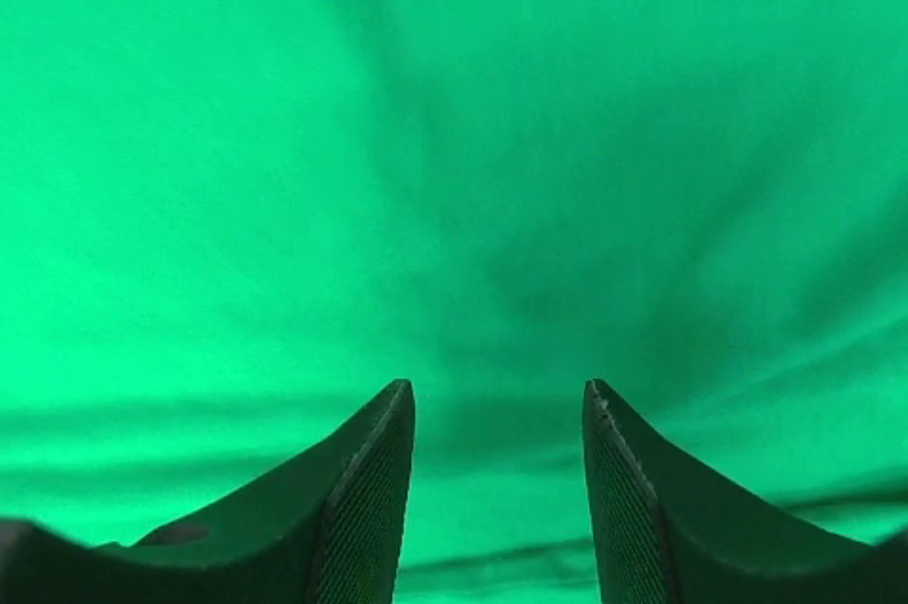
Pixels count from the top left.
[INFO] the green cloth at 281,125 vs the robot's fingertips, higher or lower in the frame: higher
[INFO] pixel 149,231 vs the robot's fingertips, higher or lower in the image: higher
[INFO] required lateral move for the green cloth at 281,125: left
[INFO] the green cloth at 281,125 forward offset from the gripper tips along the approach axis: 37 millimeters
